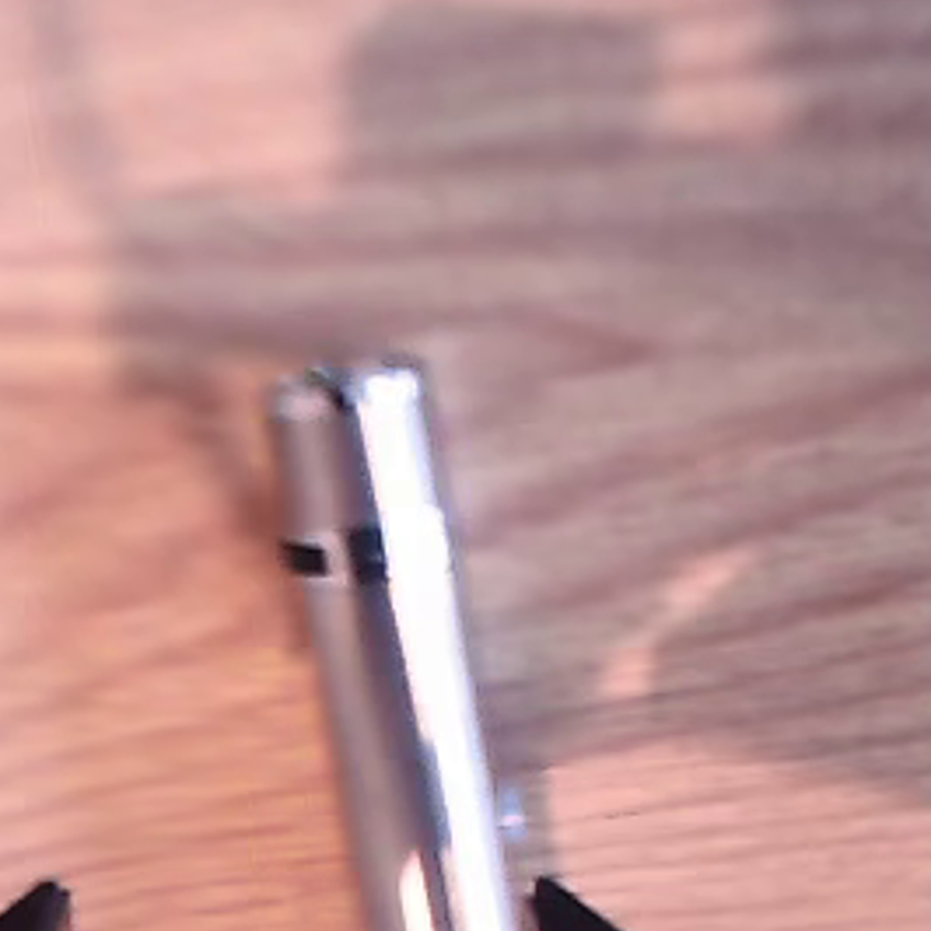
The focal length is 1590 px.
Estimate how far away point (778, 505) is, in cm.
15.3
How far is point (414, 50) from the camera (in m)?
0.153
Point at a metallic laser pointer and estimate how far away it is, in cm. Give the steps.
Location: (355, 425)
Endpoints: (366, 895), (504, 872)
Apparent size = √((504 − 366)² + (895 − 872)²) = 140 px
Actual size ≈ 1.4 cm
Distance from the camera = focal length × actual size ÷ apparent size = 1590 × 1.4 ÷ 140 = 15.9 cm
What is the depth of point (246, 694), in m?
0.174
